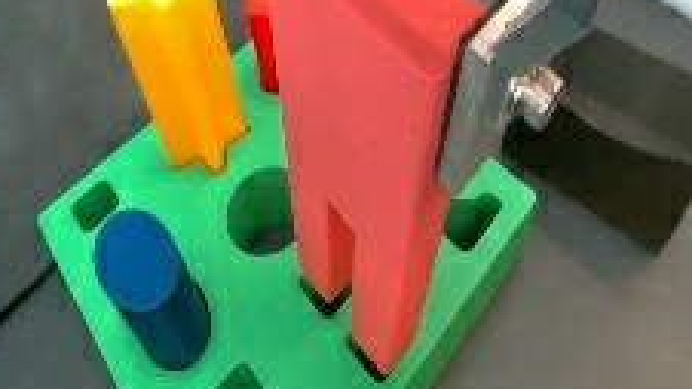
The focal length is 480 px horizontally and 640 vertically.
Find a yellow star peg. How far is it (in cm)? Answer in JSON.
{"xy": [166, 10], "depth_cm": 24.8}
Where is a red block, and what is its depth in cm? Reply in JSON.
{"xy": [365, 32], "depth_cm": 12.4}
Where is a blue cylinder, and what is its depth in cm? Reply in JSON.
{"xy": [139, 261], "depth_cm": 23.0}
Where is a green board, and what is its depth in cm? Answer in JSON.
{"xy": [270, 350], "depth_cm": 25.7}
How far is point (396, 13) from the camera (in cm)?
12.2
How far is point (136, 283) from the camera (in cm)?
22.4
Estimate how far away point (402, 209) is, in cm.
15.0
